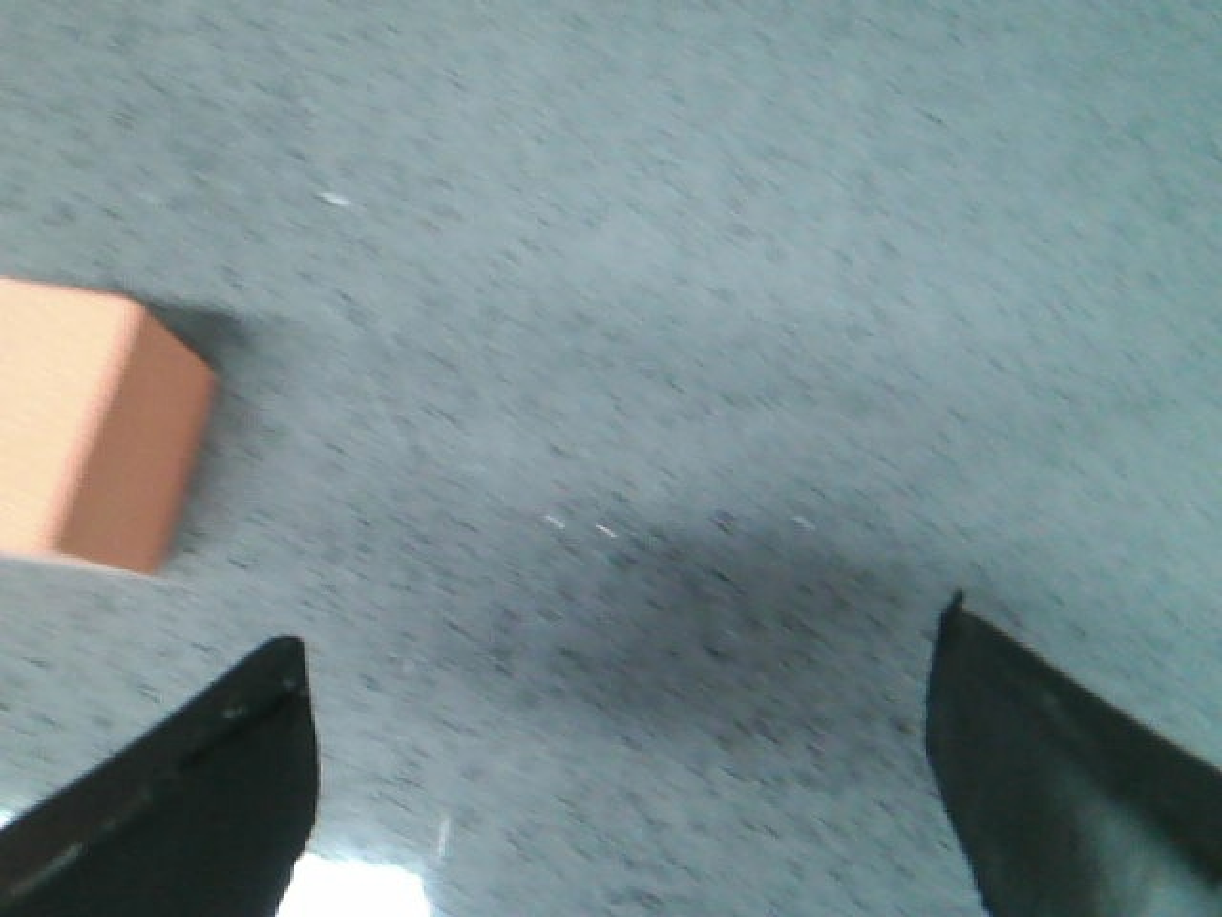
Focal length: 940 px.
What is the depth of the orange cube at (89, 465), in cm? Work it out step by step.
Real size ~ 6.0 cm
Opposite edges: (76, 559), (114, 292)
Size in the image = sqrt((114 - 76)**2 + (559 - 292)**2) = 270 px
Depth = focal length * real size / size in the image = 940 * 6.0 / 270 = 20.9 cm
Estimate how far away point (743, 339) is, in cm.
29.5
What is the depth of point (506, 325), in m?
0.29
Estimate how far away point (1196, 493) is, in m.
0.30
